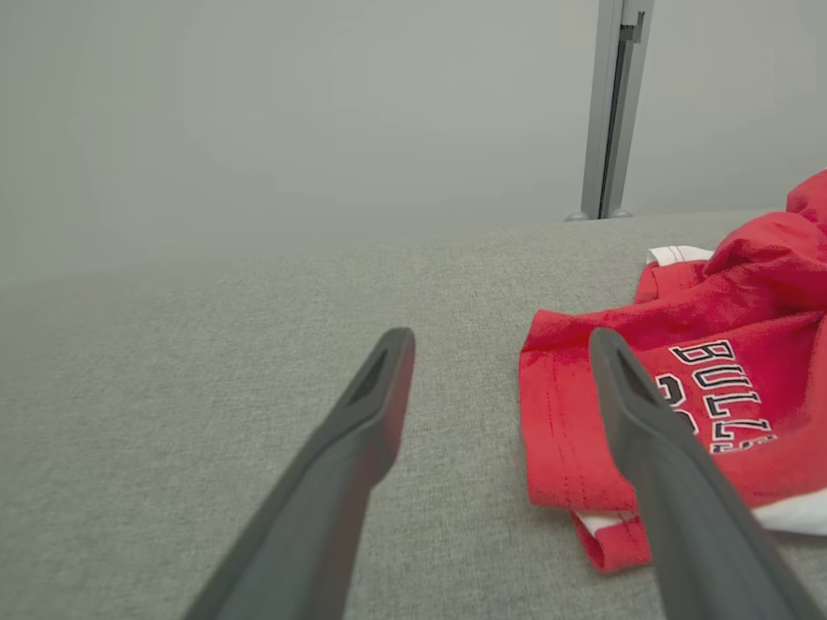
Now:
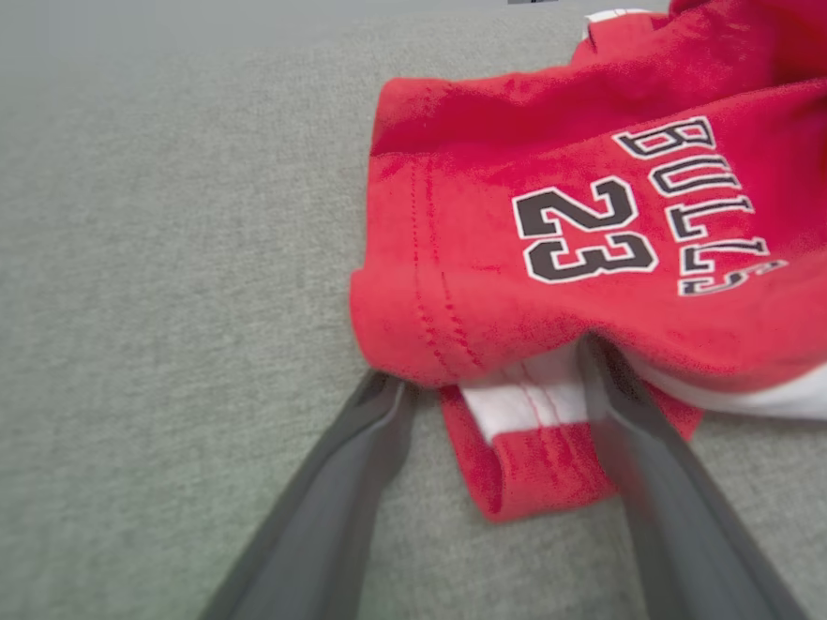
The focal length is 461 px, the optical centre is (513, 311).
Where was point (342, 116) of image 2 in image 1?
[494, 316]
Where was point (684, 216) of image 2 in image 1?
[715, 402]
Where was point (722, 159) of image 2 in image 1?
[739, 367]
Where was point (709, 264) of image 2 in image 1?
[730, 434]
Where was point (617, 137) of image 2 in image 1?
[671, 349]
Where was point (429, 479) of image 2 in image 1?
[567, 551]
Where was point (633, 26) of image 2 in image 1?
[681, 274]
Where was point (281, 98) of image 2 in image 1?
[453, 300]
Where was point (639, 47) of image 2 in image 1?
[684, 296]
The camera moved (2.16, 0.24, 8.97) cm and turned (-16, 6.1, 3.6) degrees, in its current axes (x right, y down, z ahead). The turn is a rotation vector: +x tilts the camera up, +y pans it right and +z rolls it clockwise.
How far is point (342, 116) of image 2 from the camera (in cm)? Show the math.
In image 1: (494, 316)
Lens distortion: small
Without the rotation = (494, 316) rotated by (16, -6.1, -3.6) degrees = (439, 186)
Disparity in x = 439 - 342 = 97 px
Pixels from centre = 439 - 513 = -74 px
Depth = (focal length * move right - pixels from centre * move ahead) / disparity = (461 * 2.16 - (-74) * 8.97) / 97 = (995.76 - (-663.78)) / 97 = 1659.54 / 97 = 17.1 cm
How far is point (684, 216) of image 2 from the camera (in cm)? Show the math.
In image 1: (715, 402)
Lens distortion: small
Without the rotation = (715, 402) rotated by (16, -6.1, -3.6) degrees = (658, 260)
Disparity in y = 260 - 216 = 44 px
Pixels from centre = 260 - 311 = -51 px
Depth = (focal length * move down - pixels from centre * move ahead) / disparity = (461 * 0.24 - (-51) * 8.97) / 44 = (110.64 - (-457.47)) / 44 = 568.11 / 44 = 12.9 cm
